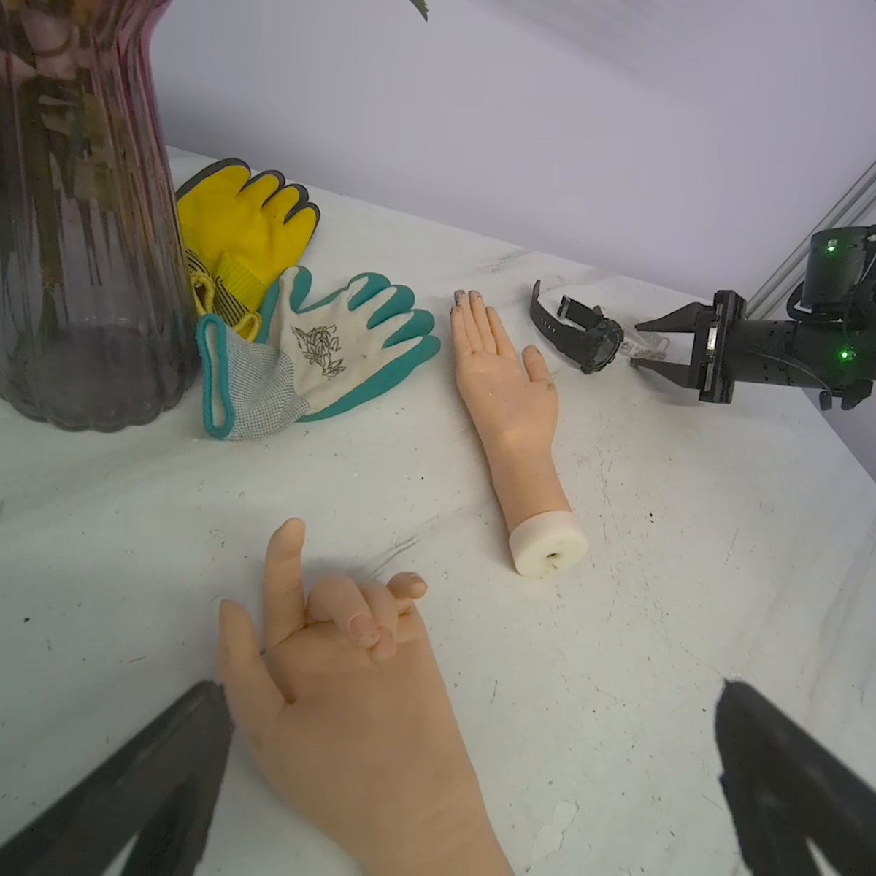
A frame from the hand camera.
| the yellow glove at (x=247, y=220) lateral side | Left |
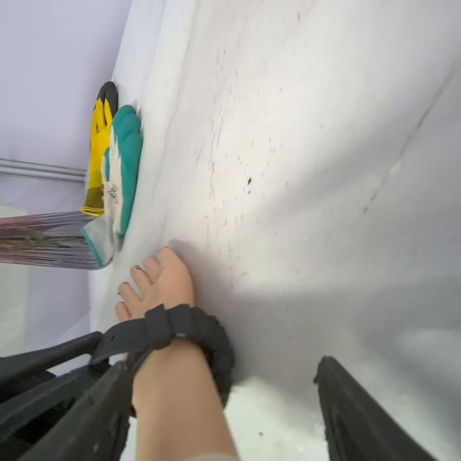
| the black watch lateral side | Left |
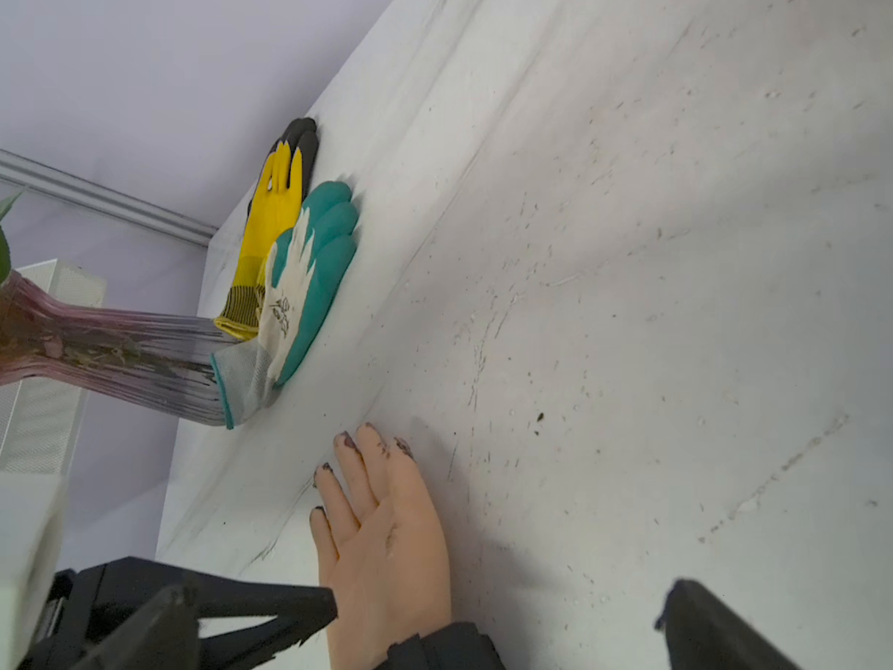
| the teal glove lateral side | Left |
